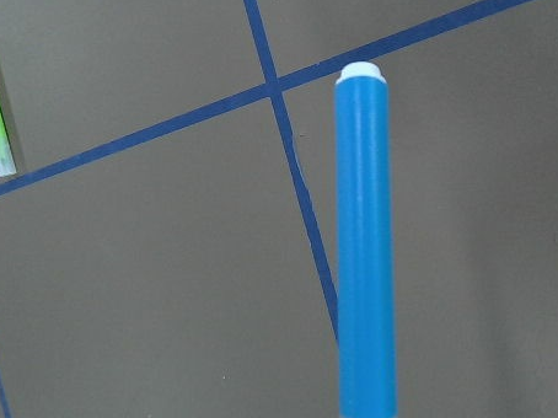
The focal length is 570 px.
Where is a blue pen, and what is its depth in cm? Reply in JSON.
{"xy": [366, 349], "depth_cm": 14.0}
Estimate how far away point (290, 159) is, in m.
0.401
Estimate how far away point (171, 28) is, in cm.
43.1
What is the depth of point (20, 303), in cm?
53.9
